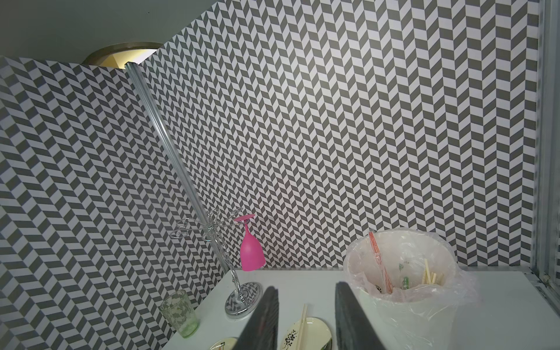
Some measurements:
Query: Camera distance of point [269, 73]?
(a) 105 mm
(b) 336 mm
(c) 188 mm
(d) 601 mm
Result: d
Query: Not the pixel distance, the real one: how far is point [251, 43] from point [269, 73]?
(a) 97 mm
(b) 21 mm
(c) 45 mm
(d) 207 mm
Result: a
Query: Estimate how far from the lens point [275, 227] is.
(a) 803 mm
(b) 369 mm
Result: a
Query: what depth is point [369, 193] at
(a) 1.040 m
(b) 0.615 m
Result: b
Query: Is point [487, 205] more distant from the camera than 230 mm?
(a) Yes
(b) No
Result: a
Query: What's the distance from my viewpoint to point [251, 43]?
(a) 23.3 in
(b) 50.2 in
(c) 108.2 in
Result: a
